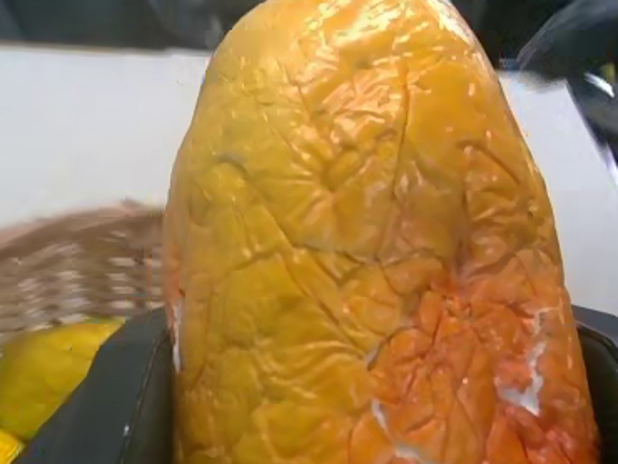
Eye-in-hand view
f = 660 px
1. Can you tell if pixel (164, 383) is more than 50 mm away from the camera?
Yes
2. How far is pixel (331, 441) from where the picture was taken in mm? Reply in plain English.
Pixel (331, 441) lies at roughly 63 mm from the camera.
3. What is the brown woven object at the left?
A basket
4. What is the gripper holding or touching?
A wrinkled yellow-orange fake fruit
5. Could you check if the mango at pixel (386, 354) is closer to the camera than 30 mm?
No
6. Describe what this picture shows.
A close-up of a wrinkled, shiny yellow-orange object resembling a fruit between dark gripper fingers, with a woven basket and more yellow items on a white surface behind it.
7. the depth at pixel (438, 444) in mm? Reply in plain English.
Along the camera's viewing axis, pixel (438, 444) is 63 mm out.
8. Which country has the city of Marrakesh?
Marrakesh is in Morocco.
